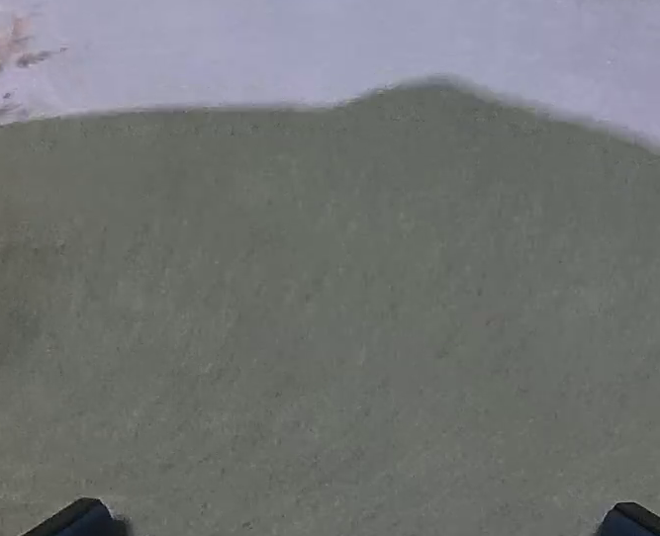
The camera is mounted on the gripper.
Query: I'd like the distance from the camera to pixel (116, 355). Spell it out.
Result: Eight inches
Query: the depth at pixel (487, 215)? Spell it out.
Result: Ten inches
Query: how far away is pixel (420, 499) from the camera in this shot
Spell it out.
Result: Six inches
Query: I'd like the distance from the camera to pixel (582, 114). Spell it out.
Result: Thirteen inches
